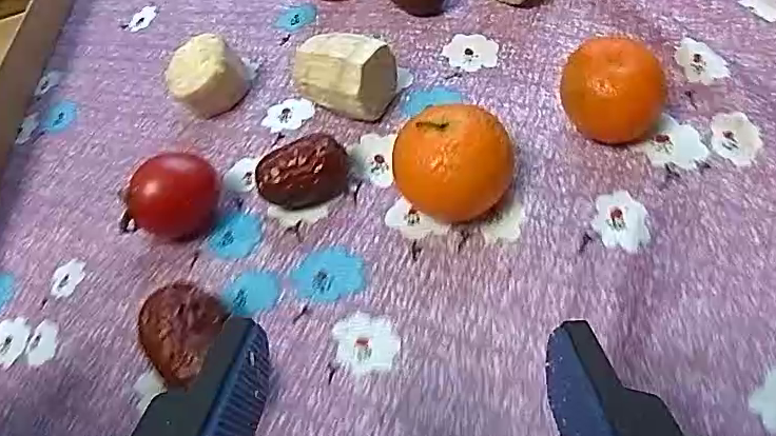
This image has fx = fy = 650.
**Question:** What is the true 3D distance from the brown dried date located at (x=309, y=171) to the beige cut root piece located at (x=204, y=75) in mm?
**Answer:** 73 millimetres

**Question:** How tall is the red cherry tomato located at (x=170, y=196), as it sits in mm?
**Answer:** 25 millimetres

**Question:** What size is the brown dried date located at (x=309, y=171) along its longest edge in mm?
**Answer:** 32 millimetres

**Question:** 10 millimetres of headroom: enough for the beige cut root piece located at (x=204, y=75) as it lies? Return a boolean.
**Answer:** false

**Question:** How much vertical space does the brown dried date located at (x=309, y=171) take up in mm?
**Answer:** 16 millimetres

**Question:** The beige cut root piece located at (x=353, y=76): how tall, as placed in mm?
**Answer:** 23 millimetres

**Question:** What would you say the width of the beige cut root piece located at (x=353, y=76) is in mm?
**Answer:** 38 millimetres

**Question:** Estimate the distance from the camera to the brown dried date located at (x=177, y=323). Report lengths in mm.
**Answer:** 173 millimetres

